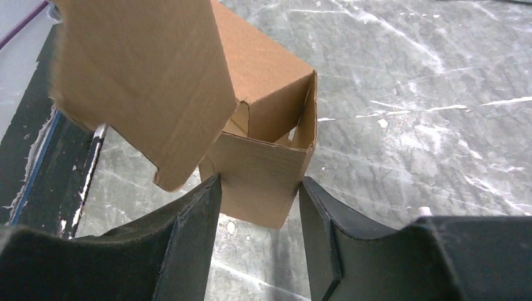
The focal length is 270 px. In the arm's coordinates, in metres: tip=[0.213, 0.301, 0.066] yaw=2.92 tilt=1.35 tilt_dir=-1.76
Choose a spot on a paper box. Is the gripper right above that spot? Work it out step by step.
Paper box: pixel (261, 165)
Spot straight below the gripper: (260, 183)
Error right in the image ≈ 0.006 m
Error up in the image ≈ -0.001 m
Image right, in the arm's axes = (cos(yaw), sin(yaw)) = (cos(2.92), sin(2.92)) = (-0.976, 0.220)
Image up, in the arm's axes = (-sin(yaw), cos(yaw)) = (-0.220, -0.976)
Move = error right × image right + error up × image up = 0.006 × (-0.976, 0.220) + (-0.001) × (-0.220, -0.976) = (-0.006, 0.002) m
Target = tip + move = (0.213, 0.301) + (-0.006, 0.002) = (0.207, 0.303) m
Length of the move = √((-0.006)² + 0.002²) = 0.006 m
Lined up (within 0.02 m)? 0.006 < 0.02, so yes
